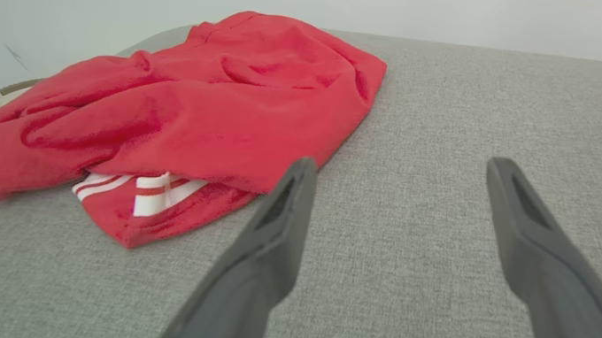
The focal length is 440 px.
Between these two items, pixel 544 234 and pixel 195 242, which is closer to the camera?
pixel 544 234

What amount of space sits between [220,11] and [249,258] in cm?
61.8

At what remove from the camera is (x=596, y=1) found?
47.7cm

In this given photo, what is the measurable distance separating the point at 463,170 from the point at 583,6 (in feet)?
1.399

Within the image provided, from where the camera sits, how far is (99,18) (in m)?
0.704

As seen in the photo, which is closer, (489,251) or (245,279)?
(245,279)

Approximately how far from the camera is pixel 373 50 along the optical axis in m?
0.381

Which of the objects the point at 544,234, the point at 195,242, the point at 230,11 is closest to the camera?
the point at 544,234

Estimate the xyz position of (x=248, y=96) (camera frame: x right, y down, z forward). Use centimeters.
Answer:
(-2.9, -4.1, 25.0)

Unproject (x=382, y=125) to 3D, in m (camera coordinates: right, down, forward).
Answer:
(0.052, -0.028, 0.275)

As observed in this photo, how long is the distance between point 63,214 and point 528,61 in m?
0.370

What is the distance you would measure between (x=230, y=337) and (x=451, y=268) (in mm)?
143

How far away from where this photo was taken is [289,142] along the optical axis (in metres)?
0.228

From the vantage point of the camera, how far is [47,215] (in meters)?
0.246

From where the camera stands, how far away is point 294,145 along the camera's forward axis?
0.748ft

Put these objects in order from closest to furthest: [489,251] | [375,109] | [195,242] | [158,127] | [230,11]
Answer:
[489,251] → [195,242] → [158,127] → [375,109] → [230,11]

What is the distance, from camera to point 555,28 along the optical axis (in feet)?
1.677

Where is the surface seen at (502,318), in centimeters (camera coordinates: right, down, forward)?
(8.2, 6.3, 17.1)

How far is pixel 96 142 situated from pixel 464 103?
0.225m

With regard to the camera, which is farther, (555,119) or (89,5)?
(89,5)

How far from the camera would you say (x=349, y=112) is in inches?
10.41

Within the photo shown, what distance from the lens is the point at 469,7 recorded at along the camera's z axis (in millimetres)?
530

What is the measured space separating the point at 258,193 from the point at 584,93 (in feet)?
0.861
